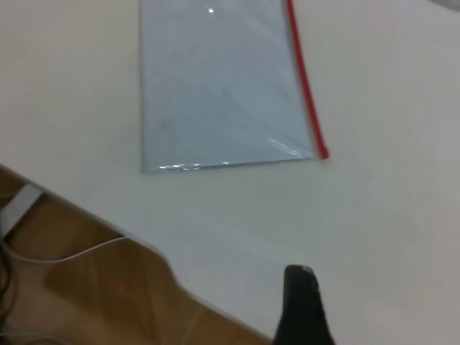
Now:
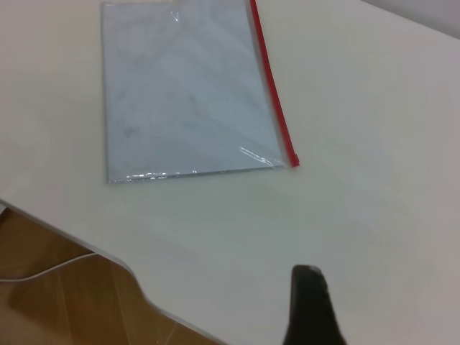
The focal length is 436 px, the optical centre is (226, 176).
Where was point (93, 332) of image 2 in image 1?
[124, 313]
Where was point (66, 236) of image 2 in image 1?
[105, 222]
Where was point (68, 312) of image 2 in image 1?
[100, 293]
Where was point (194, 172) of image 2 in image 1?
[226, 163]
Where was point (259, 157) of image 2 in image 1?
[290, 150]
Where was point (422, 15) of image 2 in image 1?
[459, 7]
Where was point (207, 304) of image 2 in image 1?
[237, 291]
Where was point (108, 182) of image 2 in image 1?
[144, 172]
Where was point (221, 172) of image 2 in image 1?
[252, 164]
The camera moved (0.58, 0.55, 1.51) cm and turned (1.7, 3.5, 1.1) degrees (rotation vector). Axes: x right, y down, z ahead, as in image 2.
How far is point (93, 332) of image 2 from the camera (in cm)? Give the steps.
Same point in image 1: (124, 313)
Lens distortion: small
Without the rotation = (124, 313) rotated by (-1.7, -3.5, -1.1) degrees = (97, 332)
Parallax in x = 97 - 93 = 4 px, too small to triangulate
Depth: about 124.6 cm
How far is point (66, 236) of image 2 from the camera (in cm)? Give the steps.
Same point in image 1: (105, 222)
Lens distortion: small
Without the rotation = (105, 222) rotated by (-1.7, -3.5, -1.1) degrees = (76, 239)
Parallax in x = 76 - 66 = 10 px
Pixels from centre = 76 - 226 = -150 px
Depth = (focal length * move right - pixels from centre * move ahead) / parallax = (436 * 0.58 - (-150) * 1.51) / 10 = (252.88 - (-226.5)) / 10 = 479.38 / 10 = 47.9 cm
